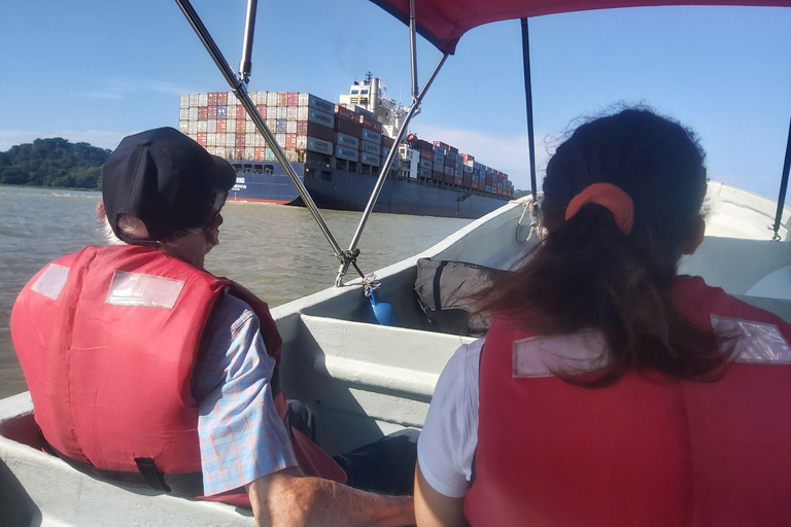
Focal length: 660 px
How far apart, point to point, are the black baseball cap at (163, 183) and pixel (106, 310) in cm? Digits only.
=> 24.6
how far away is pixel (106, 310) from the camera in this shot
Measure in cm. Digits only.
=> 117.2
How far does the camera sit from the black baseball cap at (163, 183) in cm? Digits only.
=> 117.9
Let me know whether pixel (668, 429) is farther from the camera than 50 cm.
=> yes
Tell me if pixel (506, 384) is nearer to the camera than 200 cm.
=> yes
Where along the depth axis is pixel (501, 433), counting from the camera in cm? Digits only.
=> 111.7
How far is pixel (668, 429) to pixel (501, 433) in cm? Digits only.
=> 27.8
